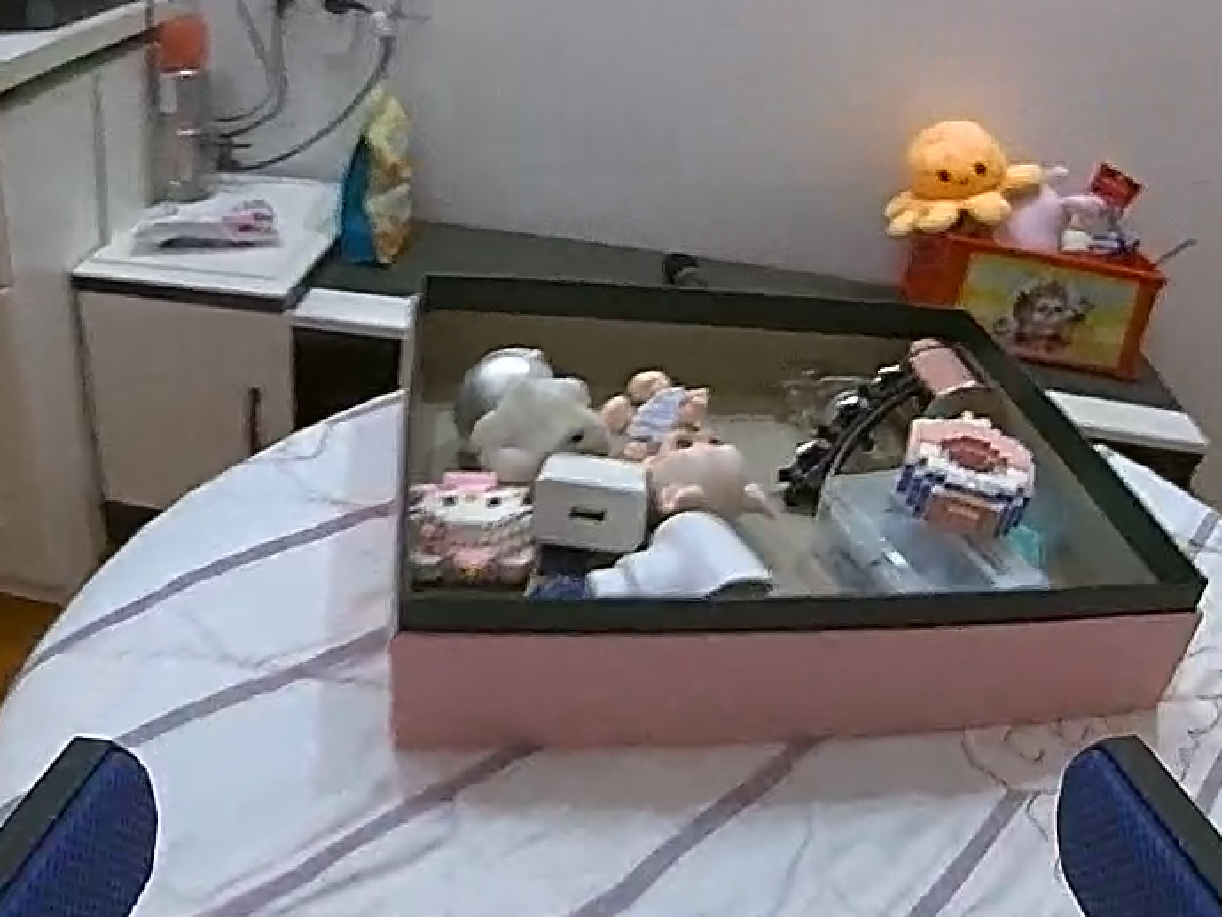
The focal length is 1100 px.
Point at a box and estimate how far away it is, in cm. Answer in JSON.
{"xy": [804, 660], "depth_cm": 32.7}
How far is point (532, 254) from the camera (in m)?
1.521
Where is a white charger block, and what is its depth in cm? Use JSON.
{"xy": [587, 501], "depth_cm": 38.4}
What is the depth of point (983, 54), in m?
1.414
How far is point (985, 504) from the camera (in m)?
0.381
